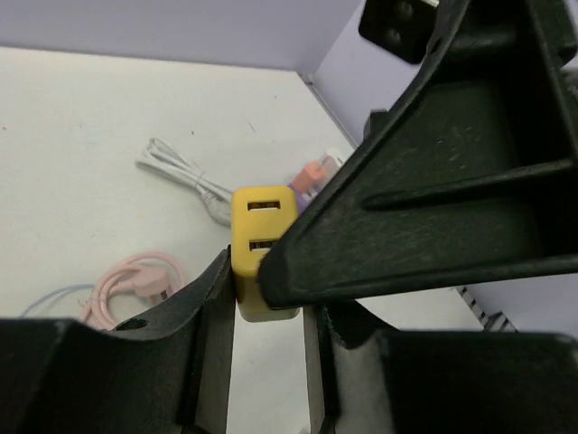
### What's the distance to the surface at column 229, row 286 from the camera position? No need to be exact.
Roughly 11 cm

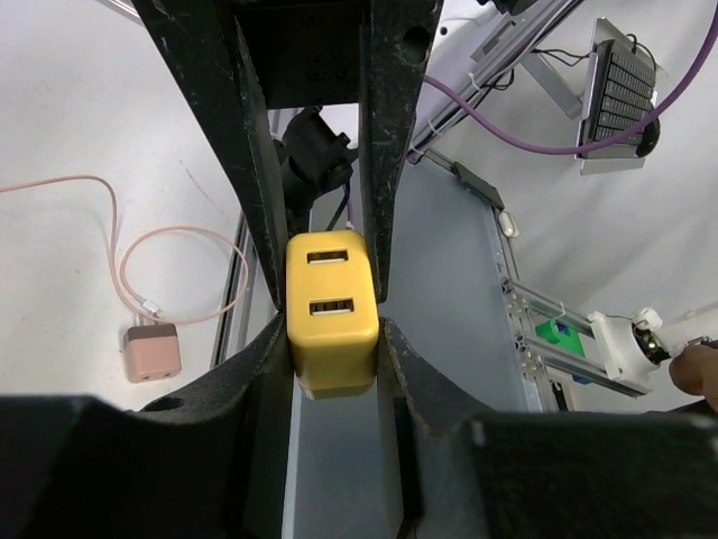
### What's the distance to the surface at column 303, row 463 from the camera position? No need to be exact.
Roughly 44 cm

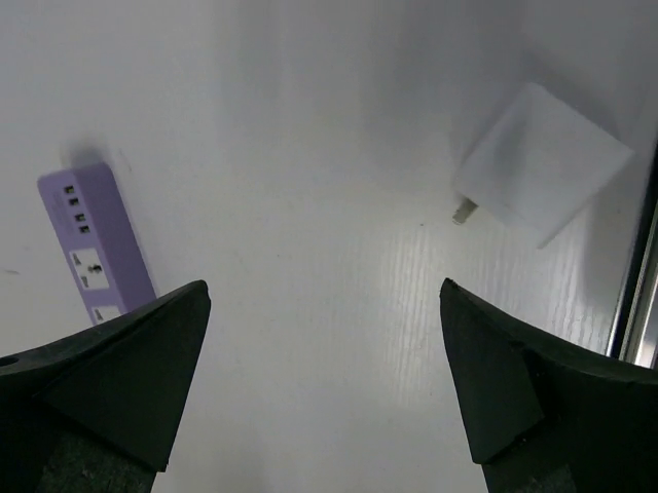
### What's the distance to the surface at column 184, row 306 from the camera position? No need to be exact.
Roughly 13 cm

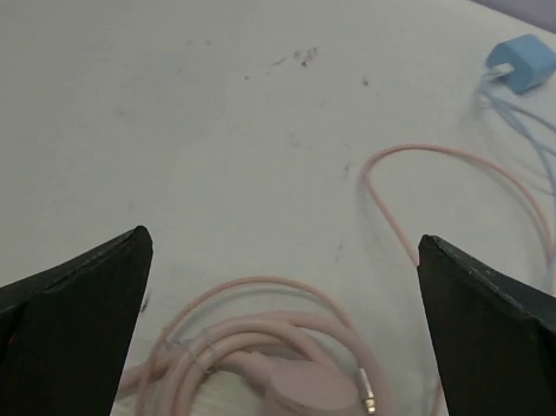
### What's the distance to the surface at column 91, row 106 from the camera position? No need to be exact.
Roughly 28 cm

